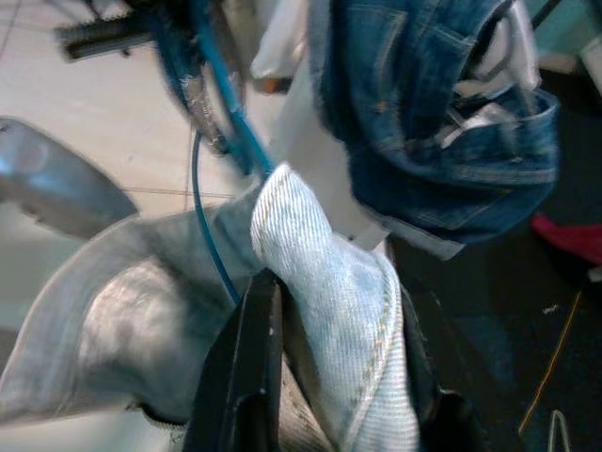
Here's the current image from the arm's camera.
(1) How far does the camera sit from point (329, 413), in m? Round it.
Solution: 0.08 m
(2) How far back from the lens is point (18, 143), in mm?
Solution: 412 mm
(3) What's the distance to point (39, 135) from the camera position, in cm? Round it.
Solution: 43 cm
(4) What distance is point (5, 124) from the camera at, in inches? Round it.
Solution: 16 in
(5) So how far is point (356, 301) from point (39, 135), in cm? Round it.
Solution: 49 cm
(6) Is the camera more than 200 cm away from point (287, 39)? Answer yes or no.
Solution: No
